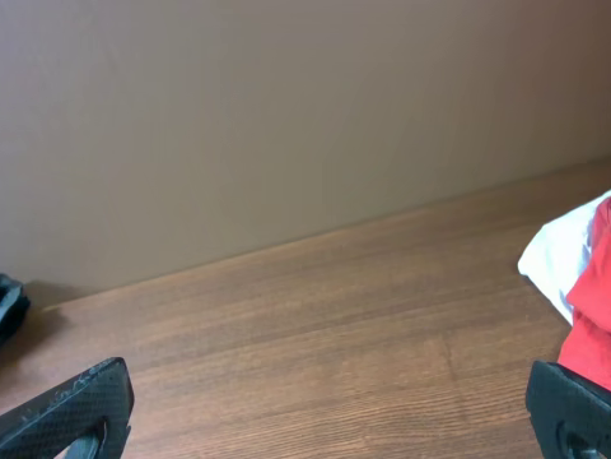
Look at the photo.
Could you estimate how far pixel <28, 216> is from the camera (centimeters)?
approx. 63.4 centimeters
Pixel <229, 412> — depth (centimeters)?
approx. 36.7 centimeters
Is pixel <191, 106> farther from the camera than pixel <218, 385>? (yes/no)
yes
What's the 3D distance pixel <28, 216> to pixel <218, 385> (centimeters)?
approx. 43.1 centimeters
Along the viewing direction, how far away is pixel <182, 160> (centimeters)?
approx. 59.1 centimeters
